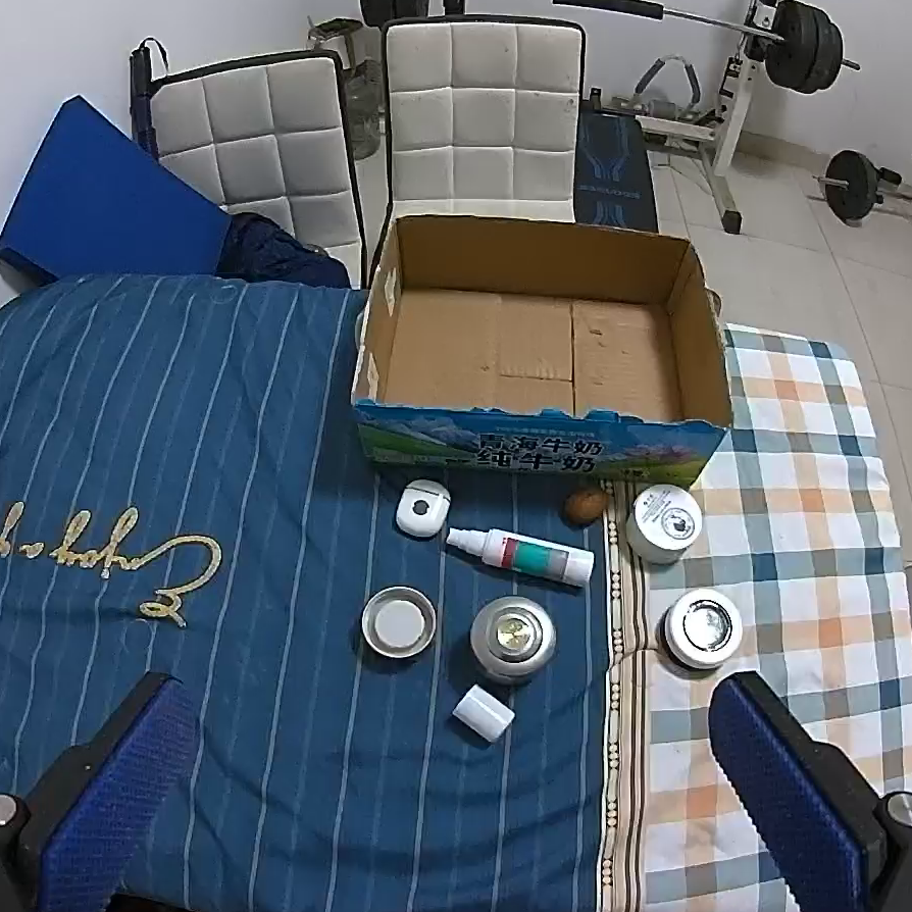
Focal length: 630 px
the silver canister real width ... 6.7 cm
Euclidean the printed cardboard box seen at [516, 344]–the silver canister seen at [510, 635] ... 33.2 cm
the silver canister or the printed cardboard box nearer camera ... the silver canister
